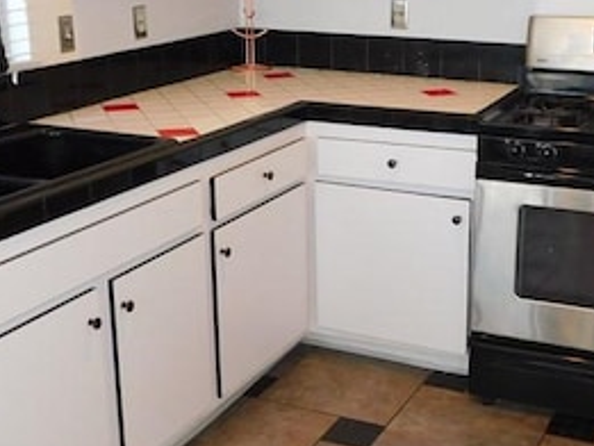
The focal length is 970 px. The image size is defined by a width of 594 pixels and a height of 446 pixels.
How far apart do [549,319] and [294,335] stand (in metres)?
0.91

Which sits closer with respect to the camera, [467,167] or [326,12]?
[467,167]

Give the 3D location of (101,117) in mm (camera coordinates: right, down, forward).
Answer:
(-604, -331, 3059)

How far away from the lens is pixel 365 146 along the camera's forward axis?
323cm

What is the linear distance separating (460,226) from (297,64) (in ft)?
3.85

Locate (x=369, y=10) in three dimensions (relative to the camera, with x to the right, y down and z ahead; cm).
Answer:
(29, -84, 376)

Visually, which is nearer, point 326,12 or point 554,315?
point 554,315

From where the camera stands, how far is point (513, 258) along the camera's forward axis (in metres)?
3.02

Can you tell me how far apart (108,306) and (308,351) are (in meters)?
1.25

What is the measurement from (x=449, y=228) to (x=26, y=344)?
1459 mm

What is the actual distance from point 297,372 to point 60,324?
127cm

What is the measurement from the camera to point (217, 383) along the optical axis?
3008 millimetres

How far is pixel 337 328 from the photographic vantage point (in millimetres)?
3488

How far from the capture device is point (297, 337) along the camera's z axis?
346 centimetres

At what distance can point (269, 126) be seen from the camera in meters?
3.08

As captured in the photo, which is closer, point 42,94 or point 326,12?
point 42,94

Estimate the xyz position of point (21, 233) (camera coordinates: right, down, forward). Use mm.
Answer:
(-600, 20, 2184)

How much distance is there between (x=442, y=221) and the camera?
10.4ft

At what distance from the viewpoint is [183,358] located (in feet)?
9.25

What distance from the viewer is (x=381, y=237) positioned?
3.29 metres

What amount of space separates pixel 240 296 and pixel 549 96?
1293mm
